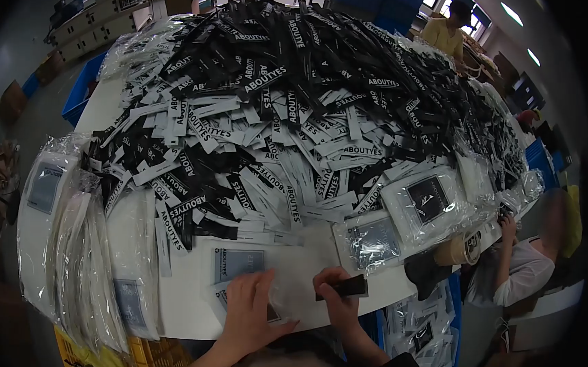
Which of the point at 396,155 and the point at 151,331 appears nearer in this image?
the point at 151,331

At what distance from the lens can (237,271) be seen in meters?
0.363

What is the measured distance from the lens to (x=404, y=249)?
36.9 cm

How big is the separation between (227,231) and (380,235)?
0.304 meters

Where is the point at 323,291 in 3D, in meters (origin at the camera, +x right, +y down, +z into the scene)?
(0.043, 0.150, 0.262)

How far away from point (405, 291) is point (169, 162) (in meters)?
0.621

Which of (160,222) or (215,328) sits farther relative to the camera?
(160,222)

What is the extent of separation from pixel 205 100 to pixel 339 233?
0.362 meters

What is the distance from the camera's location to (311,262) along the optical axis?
38.7 cm

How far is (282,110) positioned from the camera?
0.374 meters

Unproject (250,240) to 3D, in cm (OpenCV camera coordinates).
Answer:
(-8.4, 11.0, 38.9)

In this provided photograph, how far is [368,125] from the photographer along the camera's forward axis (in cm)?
42.4

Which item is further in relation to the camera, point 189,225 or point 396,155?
point 396,155

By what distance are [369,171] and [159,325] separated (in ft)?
1.823

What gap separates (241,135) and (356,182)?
278mm

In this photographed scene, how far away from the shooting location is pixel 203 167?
0.384 meters

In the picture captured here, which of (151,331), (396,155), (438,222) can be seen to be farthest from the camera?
(396,155)

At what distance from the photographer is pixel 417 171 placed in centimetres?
40.3

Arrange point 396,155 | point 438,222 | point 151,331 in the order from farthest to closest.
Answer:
1. point 396,155
2. point 438,222
3. point 151,331

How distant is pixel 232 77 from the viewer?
1.057 feet

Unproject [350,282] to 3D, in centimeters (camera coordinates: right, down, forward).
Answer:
(7.9, 13.5, 25.7)

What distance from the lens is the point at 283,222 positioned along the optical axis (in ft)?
1.377

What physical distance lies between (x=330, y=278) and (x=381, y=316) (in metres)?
0.352
